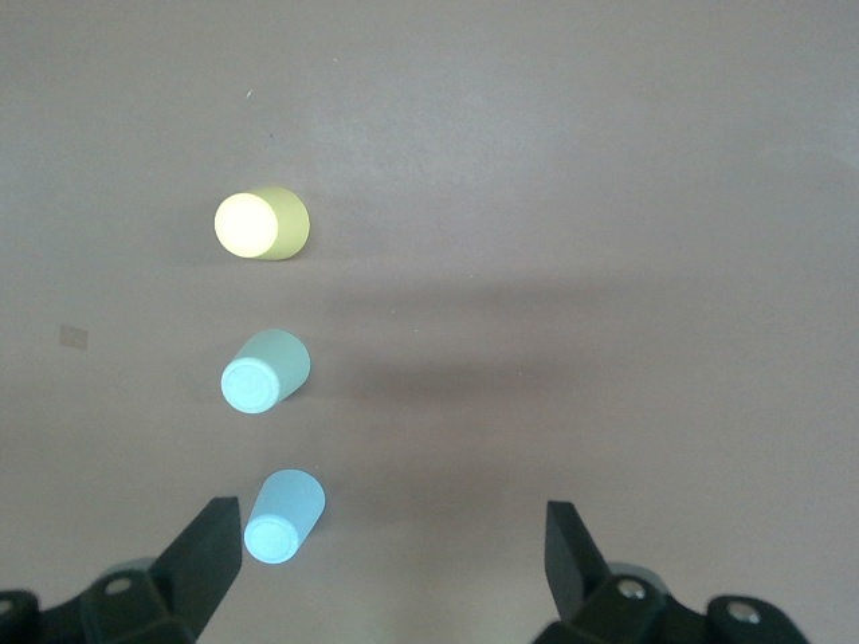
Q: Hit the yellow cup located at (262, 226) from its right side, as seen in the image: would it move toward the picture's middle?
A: no
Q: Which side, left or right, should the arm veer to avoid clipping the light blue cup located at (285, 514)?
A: right
